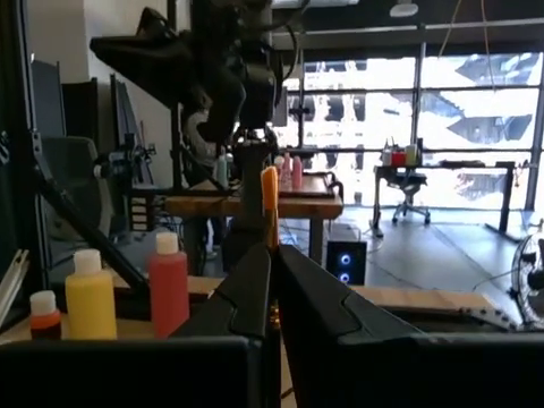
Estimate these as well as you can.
Operator: How far from the camera would you say the point at (x=380, y=278) is? Give it in m. Digits only.
Robot: 2.85
Operator: What's the distance from my viewpoint to the point at (x=117, y=264)? Give it in m. Digits only.
Robot: 0.56
Operator: How long would a straight line from the point at (x=117, y=264) to the point at (x=380, y=278) be? Give it in m. Digits only.
Robot: 2.56
Operator: Check whether the distance from the camera to the point at (x=375, y=243) exceeds 7 m. Return a boolean.
Robot: False
Operator: depth from camera for the point at (x=512, y=194)
Give it in m. Digits only.
Robot: 4.27
Operator: What distance is the point at (x=433, y=249) from the camera at? Give it in m. Digits only.
Robot: 3.50
Operator: In this image, is the point at (x=370, y=79) over 10 m away from the camera? Return a boolean.
Robot: False
